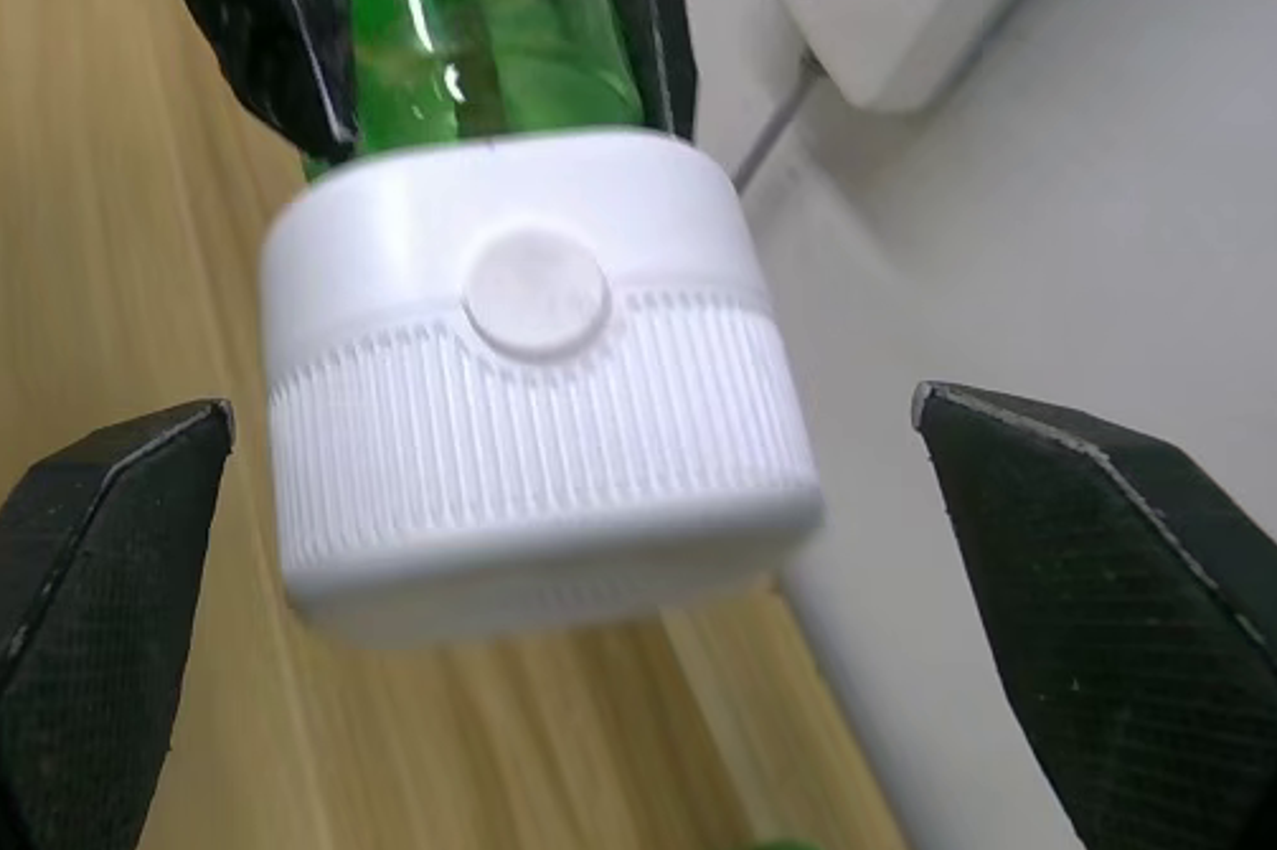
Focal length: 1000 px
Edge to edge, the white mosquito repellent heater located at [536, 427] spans 0.051 m.
